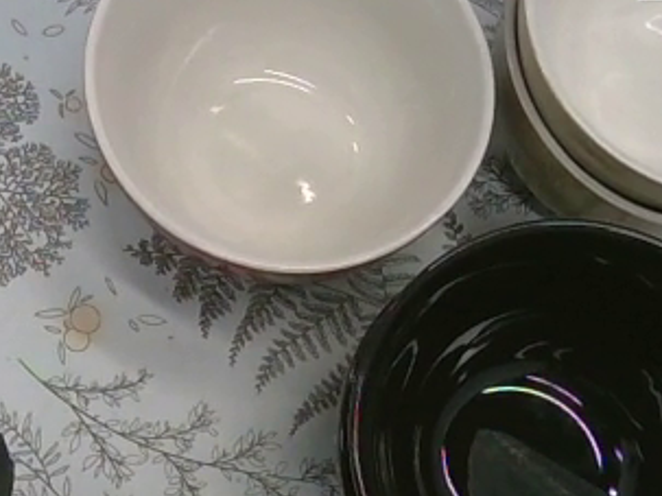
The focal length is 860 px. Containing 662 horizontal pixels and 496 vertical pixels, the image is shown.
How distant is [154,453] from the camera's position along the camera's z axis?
0.876 feet

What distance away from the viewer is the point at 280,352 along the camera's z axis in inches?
11.20

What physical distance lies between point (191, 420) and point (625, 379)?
5.20 inches

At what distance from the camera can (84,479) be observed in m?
0.26

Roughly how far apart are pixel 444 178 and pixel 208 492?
12.1cm

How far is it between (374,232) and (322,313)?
0.04 metres

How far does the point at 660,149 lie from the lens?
0.29 metres

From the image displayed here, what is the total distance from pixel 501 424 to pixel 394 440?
4.4 cm

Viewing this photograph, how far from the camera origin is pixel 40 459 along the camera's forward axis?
10.25 inches

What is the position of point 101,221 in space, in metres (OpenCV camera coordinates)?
(-0.078, -0.009, 0.288)

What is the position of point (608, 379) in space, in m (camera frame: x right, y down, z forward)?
(0.079, 0.038, 0.253)

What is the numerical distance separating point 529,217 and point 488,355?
0.08 metres

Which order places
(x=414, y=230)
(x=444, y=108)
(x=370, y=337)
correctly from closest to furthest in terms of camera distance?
(x=370, y=337) → (x=414, y=230) → (x=444, y=108)

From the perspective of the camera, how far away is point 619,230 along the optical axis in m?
0.23

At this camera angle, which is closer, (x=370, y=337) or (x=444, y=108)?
(x=370, y=337)

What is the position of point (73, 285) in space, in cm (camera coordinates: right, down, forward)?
(-8.6, 1.2, 27.9)

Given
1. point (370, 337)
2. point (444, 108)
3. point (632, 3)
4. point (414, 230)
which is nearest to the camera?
point (370, 337)

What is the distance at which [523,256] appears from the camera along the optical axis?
230mm

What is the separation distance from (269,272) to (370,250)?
0.03m

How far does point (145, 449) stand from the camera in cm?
26.7

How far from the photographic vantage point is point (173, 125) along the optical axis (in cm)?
30.1

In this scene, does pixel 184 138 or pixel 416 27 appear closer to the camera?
pixel 416 27

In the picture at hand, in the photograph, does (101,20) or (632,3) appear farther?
(632,3)
